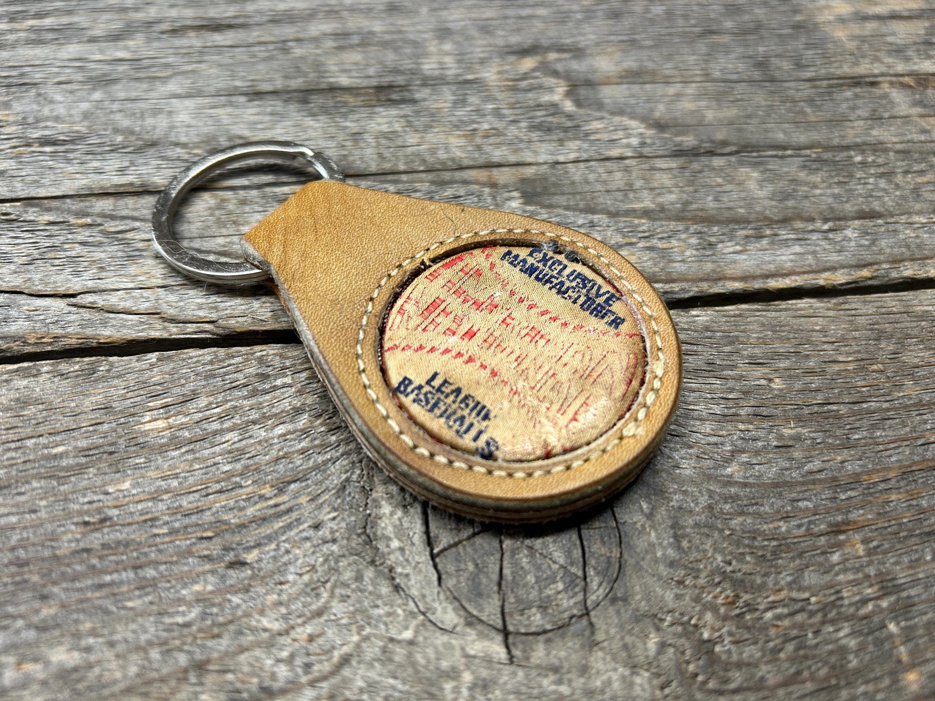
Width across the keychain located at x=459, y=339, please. 4.3 centimetres
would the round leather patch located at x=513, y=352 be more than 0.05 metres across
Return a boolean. False
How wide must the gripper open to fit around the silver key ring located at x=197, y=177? 3.1 centimetres
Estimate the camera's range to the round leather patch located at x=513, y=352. 14.1 centimetres
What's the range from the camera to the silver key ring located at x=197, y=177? 17.2 centimetres
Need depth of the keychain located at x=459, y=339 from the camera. 14.2 centimetres
